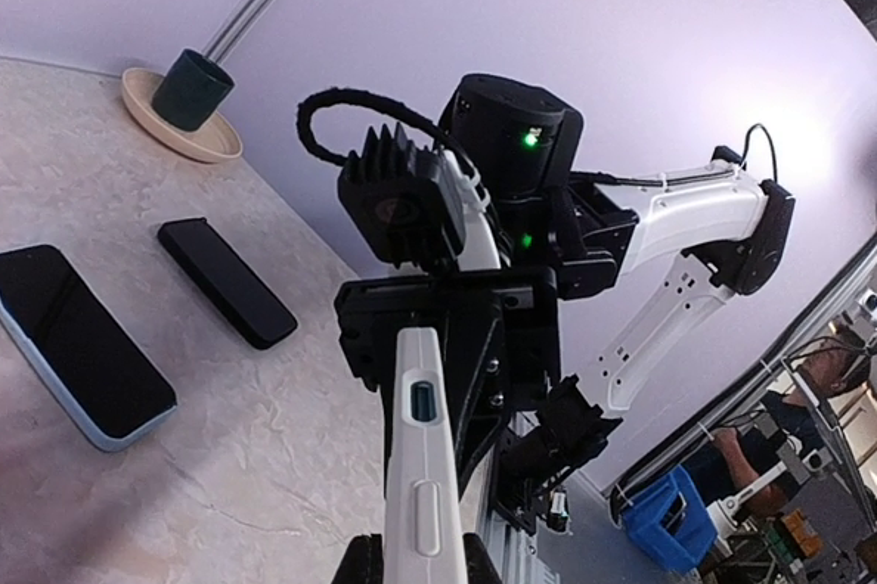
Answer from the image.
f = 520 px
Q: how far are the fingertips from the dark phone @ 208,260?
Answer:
0.409 meters.
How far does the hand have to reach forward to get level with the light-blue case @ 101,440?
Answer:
0.122 meters.
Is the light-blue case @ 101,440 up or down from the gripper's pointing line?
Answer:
Down.
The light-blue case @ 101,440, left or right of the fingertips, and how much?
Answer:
Left by 0.166 meters.
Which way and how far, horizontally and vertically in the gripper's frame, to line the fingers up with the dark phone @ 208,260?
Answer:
Left by 0.179 meters / down by 0.081 meters.
